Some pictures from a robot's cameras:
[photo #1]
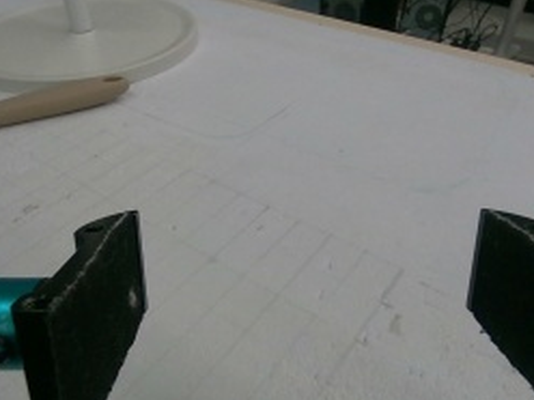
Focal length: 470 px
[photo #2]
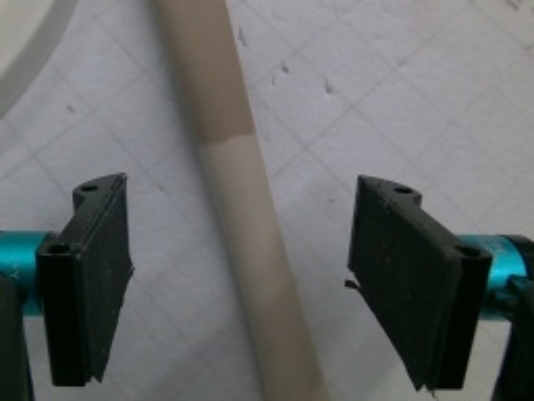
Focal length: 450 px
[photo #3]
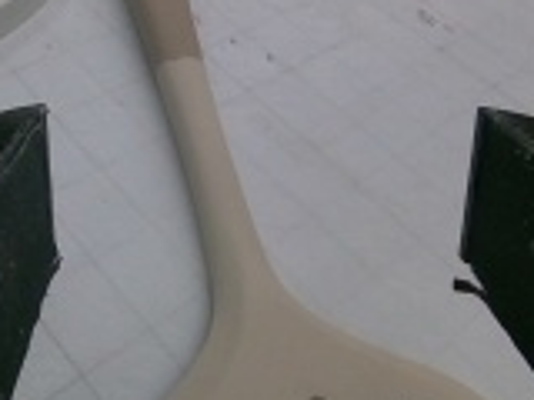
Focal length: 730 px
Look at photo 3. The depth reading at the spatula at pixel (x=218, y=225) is 0.20 m.
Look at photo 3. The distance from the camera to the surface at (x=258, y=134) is 0.22 m.
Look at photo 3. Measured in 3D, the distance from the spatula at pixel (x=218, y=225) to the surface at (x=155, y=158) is 0.03 m.
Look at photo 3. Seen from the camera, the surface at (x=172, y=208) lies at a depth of 0.20 m.
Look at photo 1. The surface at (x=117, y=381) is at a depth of 0.17 m.
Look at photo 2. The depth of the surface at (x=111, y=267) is 0.08 m.
